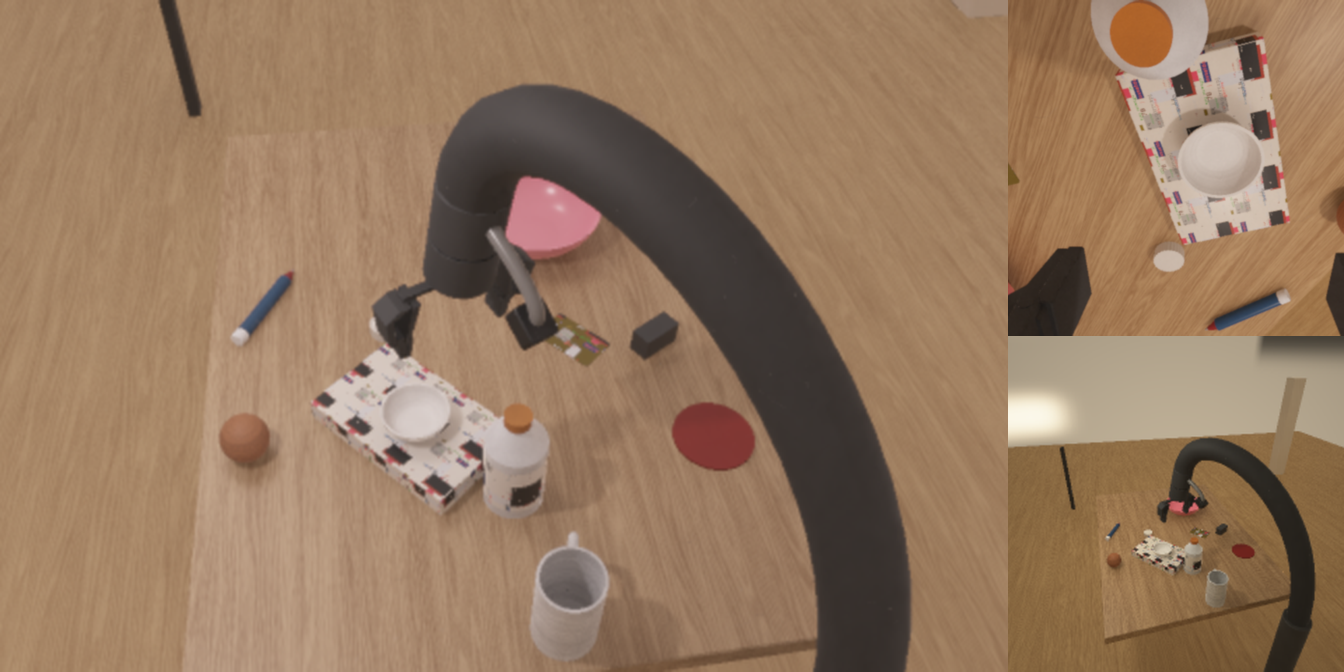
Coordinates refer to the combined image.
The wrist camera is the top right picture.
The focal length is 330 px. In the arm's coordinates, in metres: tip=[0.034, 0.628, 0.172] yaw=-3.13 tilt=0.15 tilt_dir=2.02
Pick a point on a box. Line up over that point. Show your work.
Box: pixel (1199, 102)
Spot straight below the gripper: (1199, 105)
Offset right in the image ≈ -0.001 m
Offset up in the image ≈ 0.003 m
Image right, in the arm's axes = (cos(yaw), sin(yaw)) = (cos(-3.13), sin(-3.13)) = (-1.000, -0.012)
Image up, in the arm's axes = (-sin(yaw), cos(yaw)) = (0.012, -1.000)
Move = offset right × image right + offset up × image up = -0.001 × (-1.000, -0.012) + 0.003 × (0.012, -1.000) = (0.001, -0.003) m
New position = tip + move = (0.034, 0.628) + (0.001, -0.003) = (0.035, 0.625) m
Length of the move = √(0.001² + (-0.003)²) = 0.003 m
Lined up already (within 0.02 m)? 0.003 < 0.02, so yes
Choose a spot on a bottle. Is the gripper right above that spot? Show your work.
Bottle: pixel (1151, 35)
Spot straight below the gripper: (1199, 105)
Offset right in the image ≈ -0.026 m
Offset up in the image ≈ 0.081 m
Image right, in the arm's axes = (cos(yaw), sin(yaw)) = (cos(-3.13), sin(-3.13)) = (-1.000, -0.012)
Image up, in the arm's axes = (-sin(yaw), cos(yaw)) = (0.012, -1.000)
Move = offset right × image right + offset up × image up = -0.026 × (-1.000, -0.012) + 0.081 × (0.012, -1.000) = (0.027, -0.081) m
New position = tip + move = (0.034, 0.628) + (0.027, -0.081) = (0.061, 0.547) m
Length of the move = √(0.027² + (-0.081)²) = 0.085 m
Lined up (within 0.02 m)? 0.085 ≥ 0.02, so no
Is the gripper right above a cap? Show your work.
Cap: pixel (1169, 256)
Spot straight below the gripper: (1199, 105)
Offset right in the image ≈ -0.039 m
Offset up in the image ≈ -0.209 m
Image right, in the arm's axes = (cos(yaw), sin(yaw)) = (cos(-3.13), sin(-3.13)) = (-1.000, -0.012)
Image up, in the arm's axes = (-sin(yaw), cos(yaw)) = (0.012, -1.000)
Move = offset right × image right + offset up × image up = -0.039 × (-1.000, -0.012) + (-0.209) × (0.012, -1.000) = (0.036, 0.209) m
New position = tip + move = (0.034, 0.628) + (0.036, 0.209) = (0.070, 0.837) m
Length of the move = √(0.036² + 0.209²) = 0.212 m
Lined up (within 0.02 m)? 0.212 ≥ 0.02, so no
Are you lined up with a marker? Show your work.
Marker: pixel (1250, 310)
Spot straight below the gripper: (1199, 105)
Offset right in the image ≈ 0.075 m
Offset up in the image ≈ -0.330 m
Image right, in the arm's axes = (cos(yaw), sin(yaw)) = (cos(-3.13), sin(-3.13)) = (-1.000, -0.012)
Image up, in the arm's axes = (-sin(yaw), cos(yaw)) = (0.012, -1.000)
Move = offset right × image right + offset up × image up = 0.075 × (-1.000, -0.012) + (-0.330) × (0.012, -1.000) = (-0.079, 0.329) m
New position = tip + move = (0.034, 0.628) + (-0.079, 0.329) = (-0.045, 0.957) m
Length of the move = √((-0.079)² + 0.329²) = 0.338 m
Lined up (within 0.02 m)? 0.338 ≥ 0.02, so no
